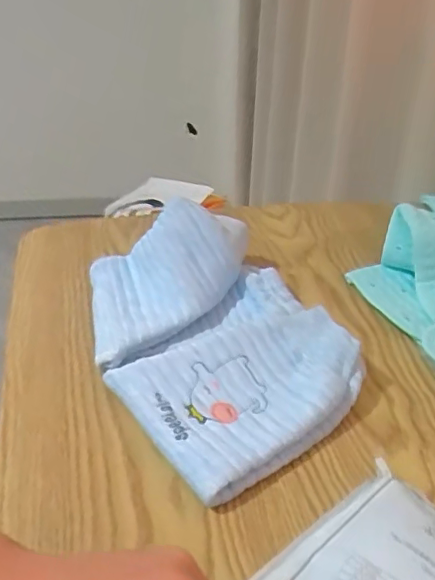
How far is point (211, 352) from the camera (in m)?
0.423
